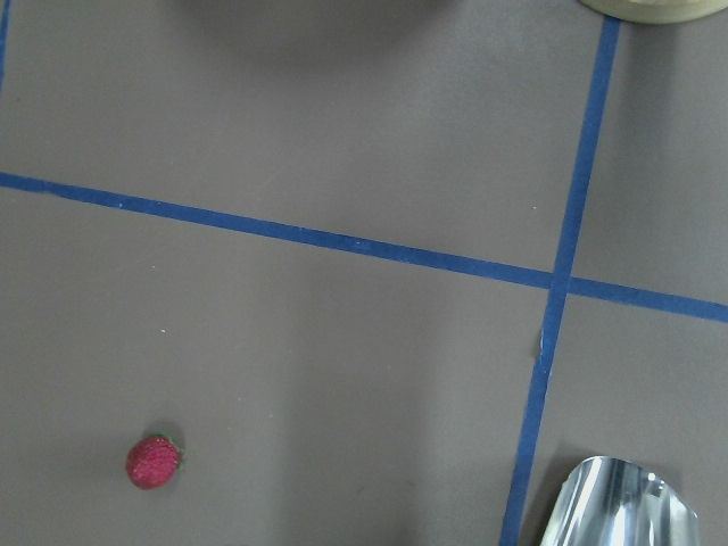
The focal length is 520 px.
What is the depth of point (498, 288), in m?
0.314
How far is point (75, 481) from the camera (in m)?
0.356
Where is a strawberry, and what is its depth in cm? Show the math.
Location: (155, 457)
Opposite edges: (137, 444), (169, 480)
Span in pixels = √((169 − 137)² + (480 − 444)²) = 48 px
True span ≈ 3.0 cm
Depth = focal length × true span / span in pixels = 520 × 3.0 / 48 = 32.5 cm
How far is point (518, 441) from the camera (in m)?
0.313
